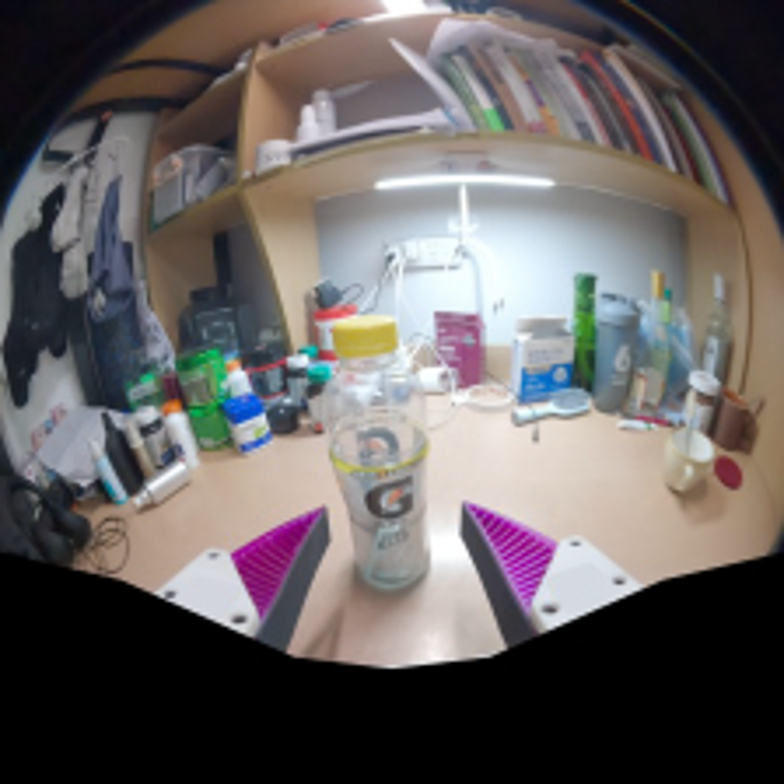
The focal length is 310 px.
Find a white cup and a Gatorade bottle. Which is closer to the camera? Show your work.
White cup: at (274, 152), depth: about 36.3 cm
Gatorade bottle: at (372, 411), depth: about 17.4 cm
Comparison: 17.4 < 36.3
Closer: Gatorade bottle
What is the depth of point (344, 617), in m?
0.210
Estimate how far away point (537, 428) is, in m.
0.468
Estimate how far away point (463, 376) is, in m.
0.641
